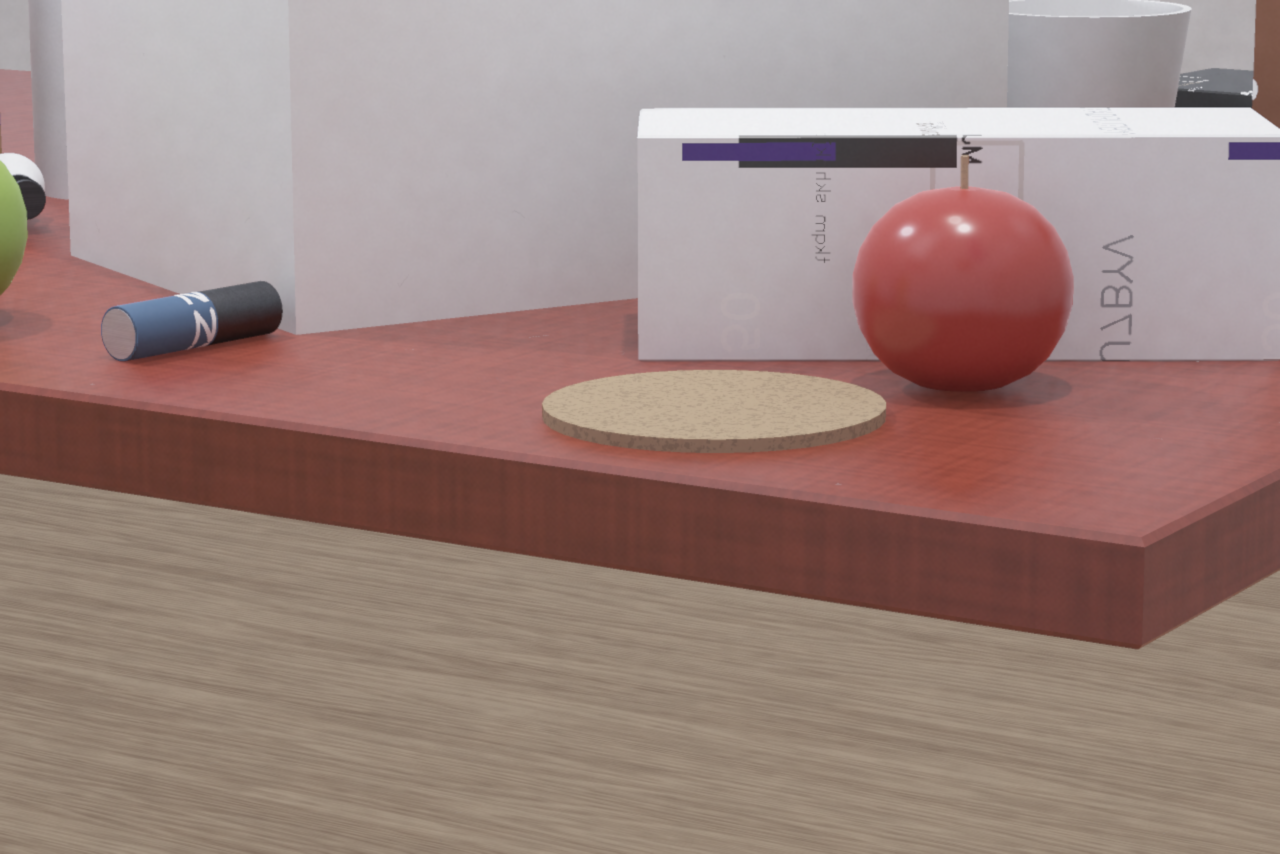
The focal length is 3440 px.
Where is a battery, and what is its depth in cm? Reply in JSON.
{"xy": [191, 320], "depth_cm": 113.1}
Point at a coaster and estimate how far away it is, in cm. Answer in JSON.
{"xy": [714, 411], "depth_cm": 102.1}
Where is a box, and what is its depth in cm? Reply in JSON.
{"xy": [823, 179], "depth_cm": 110.5}
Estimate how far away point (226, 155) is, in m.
1.200
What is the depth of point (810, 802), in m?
3.493
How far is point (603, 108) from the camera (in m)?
1.215
